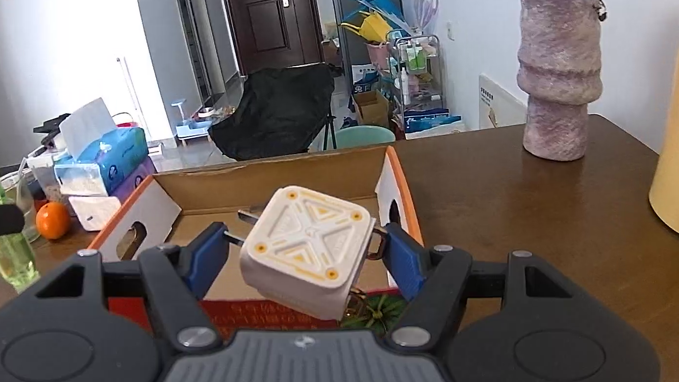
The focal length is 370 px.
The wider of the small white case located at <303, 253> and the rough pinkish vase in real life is the rough pinkish vase.
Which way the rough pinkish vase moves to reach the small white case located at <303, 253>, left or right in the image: left.
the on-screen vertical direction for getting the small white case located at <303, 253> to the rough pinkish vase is up
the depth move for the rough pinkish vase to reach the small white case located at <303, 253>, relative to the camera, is closer
